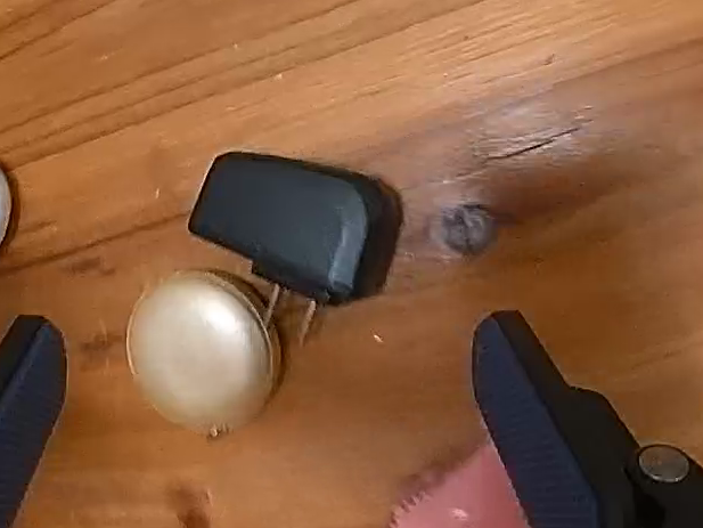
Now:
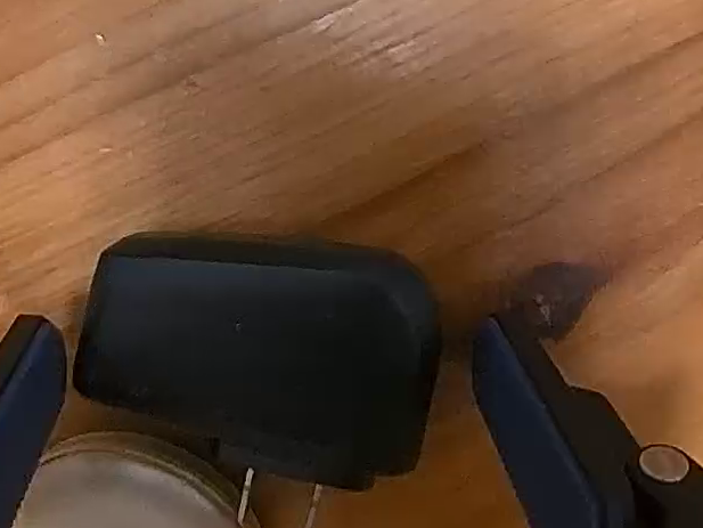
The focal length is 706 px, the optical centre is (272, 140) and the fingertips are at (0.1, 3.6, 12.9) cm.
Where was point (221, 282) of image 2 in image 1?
[273, 181]
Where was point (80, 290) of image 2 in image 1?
[199, 183]
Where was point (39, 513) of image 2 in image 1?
[147, 318]
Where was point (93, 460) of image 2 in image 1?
[187, 285]
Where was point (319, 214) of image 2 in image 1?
[345, 156]
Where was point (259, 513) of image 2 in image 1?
[277, 326]
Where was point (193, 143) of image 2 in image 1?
[279, 108]
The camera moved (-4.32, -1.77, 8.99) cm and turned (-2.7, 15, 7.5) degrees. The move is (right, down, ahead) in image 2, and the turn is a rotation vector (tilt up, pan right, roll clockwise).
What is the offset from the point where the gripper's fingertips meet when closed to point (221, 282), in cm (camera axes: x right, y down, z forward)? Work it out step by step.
In image 1: (273, 181)
Lens distortion: small
Corrected for the turn = (273, 181) rotated by (2.7, -15, -7.5) degrees = (88, 160)
Parallax in x = 88 - 221 = -133 px
Pixels from centre = 88 - 272 = -184 px
Depth = (focal length × move right - pixels from centre × move ahead) / parallax = (706 × (-4.32) - (-184) × 8.99) / (-133) = (-3049.92 - (-1654.16)) / (-133) = -1395.76 / (-133) = 10.5 cm
Right of the camera = (x - centre x) × depth / focal length = (221 - 272) × 10.5 / 706 = -0.8 cm
Down from the camera = (y - centre y) × depth / focal length = (282 - 140) × 10.5 / 706 = 2.1 cm
Offset = (right, down, depth) - fingertips = (-0.8, 2.1, 10.5) - (0.1, 3.6, 12.9) = (-0.9, -1.5, -2.4) cm
Would the fingertips close on that exact spot? no
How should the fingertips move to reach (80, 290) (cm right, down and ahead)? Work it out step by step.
In image 1: (199, 183)
Lens distortion: small
Corrected for the turn = (199, 183) rotated by (2.7, -15, -7.5) degrees = (8, 174)
Parallax in y = 174 - 290 = -116 px
Pixels from centre = 174 - 140 = 34 px
Depth = (focal length × move down - pixels from centre × move ahead) / parallax = (706 × (-1.77) - 34 × 8.99) / (-116) = (-1249.62 - 305.66) / (-116) = -1555.28 / (-116) = 13.4 cm
Right of the camera ≈ -3.8 cm
Down from the camera ≈ 3.0 cm
Offset = (right, down, depth) - fingertips = (-3.8, 3.0, 13.4) - (0.1, 3.6, 12.9) = (-3.9, -0.6, 0.5) cm
Would the fingertips close on that exact spot? maybe
